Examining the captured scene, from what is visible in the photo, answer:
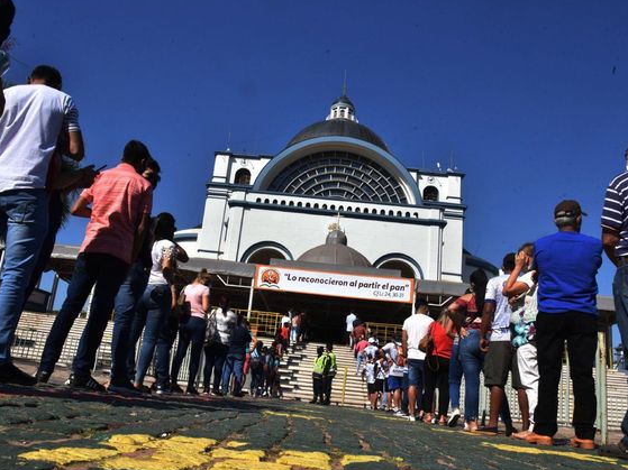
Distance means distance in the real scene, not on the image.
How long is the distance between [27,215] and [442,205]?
112 feet

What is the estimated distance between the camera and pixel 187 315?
23.7ft

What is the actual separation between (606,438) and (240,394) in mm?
6664

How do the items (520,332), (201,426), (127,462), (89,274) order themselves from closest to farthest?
1. (127,462)
2. (201,426)
3. (89,274)
4. (520,332)

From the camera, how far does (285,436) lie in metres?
2.74

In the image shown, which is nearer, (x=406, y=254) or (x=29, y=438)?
(x=29, y=438)

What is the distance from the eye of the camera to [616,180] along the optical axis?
3.73m

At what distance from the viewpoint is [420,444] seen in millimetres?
3102

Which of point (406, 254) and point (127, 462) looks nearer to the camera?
point (127, 462)

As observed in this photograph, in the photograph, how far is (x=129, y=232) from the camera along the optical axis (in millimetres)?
4389

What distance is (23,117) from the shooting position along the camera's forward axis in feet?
11.8

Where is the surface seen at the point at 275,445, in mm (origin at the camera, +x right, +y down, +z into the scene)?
(-153, 847, 2336)

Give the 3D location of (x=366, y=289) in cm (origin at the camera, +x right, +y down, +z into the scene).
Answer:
(203, 212, 2247)

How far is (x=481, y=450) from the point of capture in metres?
3.14

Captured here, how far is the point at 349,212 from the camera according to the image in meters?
35.1

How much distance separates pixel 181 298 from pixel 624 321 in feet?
16.5

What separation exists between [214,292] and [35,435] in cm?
2677

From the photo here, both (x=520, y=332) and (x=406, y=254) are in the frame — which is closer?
(x=520, y=332)

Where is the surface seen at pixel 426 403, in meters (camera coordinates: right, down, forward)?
(1.37, 2.05, 7.09)

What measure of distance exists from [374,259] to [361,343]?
19184 mm

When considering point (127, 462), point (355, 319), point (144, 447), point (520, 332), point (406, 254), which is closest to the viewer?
point (127, 462)

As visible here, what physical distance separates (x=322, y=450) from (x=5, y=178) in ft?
7.88

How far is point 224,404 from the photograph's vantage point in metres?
5.56
